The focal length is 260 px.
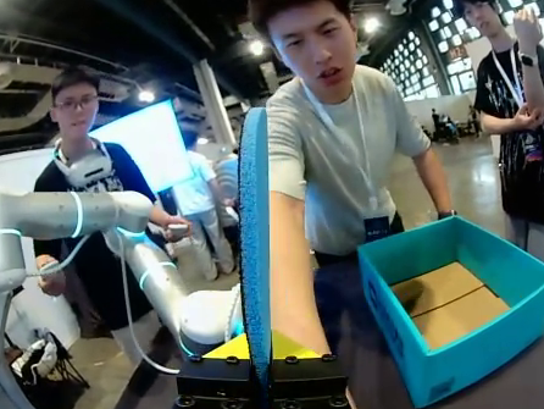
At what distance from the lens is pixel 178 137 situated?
1765 millimetres

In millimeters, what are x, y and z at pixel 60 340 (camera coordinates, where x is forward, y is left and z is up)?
(1922, 2503, -1493)

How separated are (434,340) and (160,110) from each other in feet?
6.51

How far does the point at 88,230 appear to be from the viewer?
463 mm

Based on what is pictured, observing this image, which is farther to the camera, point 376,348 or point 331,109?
point 331,109

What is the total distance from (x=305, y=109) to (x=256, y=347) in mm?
602

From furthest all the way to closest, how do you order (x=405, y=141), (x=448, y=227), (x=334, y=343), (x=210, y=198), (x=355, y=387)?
(x=210, y=198) > (x=405, y=141) > (x=448, y=227) > (x=334, y=343) > (x=355, y=387)

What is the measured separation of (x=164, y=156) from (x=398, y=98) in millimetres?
1604

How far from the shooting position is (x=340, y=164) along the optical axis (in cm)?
64.3

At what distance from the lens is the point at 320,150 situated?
0.63 metres

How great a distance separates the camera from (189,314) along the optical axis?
38.0 cm

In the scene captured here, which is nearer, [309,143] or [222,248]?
[309,143]

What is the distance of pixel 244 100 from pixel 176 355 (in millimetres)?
6814

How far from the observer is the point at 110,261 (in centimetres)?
69.9

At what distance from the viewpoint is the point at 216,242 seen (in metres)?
2.99

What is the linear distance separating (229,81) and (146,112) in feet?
17.78

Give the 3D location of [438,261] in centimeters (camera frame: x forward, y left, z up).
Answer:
(57.5, -45.1, -13.9)

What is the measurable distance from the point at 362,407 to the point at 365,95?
0.67 m

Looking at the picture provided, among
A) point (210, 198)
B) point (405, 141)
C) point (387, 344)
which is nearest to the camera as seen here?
point (387, 344)

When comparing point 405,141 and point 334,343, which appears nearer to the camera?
point 334,343

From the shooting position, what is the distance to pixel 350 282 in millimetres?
683

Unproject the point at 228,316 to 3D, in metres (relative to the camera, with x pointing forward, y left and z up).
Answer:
(0.378, 0.069, -0.178)

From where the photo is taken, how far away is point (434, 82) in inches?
214.18
